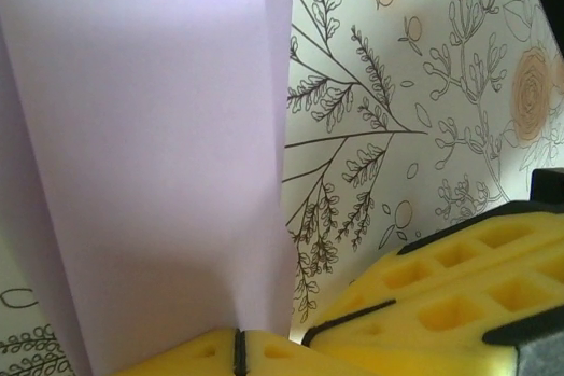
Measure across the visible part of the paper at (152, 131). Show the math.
Actual size: about 4.6 cm
Edges: (36, 158), (272, 104)
Apparent size = sqrt((272 - 36)^2 + (158 - 104)^2) = 242 px
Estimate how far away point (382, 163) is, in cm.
12.0
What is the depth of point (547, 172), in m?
0.12
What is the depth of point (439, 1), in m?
0.13
